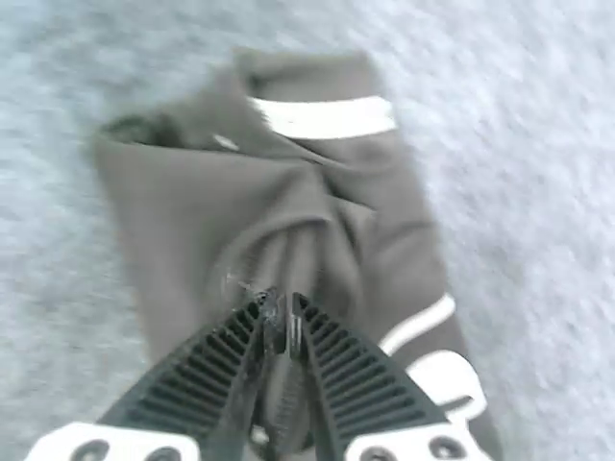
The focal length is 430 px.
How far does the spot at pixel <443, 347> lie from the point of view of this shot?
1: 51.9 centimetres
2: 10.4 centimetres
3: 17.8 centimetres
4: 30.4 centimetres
3
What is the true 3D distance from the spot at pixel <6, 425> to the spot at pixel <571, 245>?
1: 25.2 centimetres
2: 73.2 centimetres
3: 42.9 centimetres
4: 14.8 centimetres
1
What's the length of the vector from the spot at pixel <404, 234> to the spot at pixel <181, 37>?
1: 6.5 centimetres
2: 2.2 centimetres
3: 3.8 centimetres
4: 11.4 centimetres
4
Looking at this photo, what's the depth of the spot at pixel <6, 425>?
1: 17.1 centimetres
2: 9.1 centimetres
1
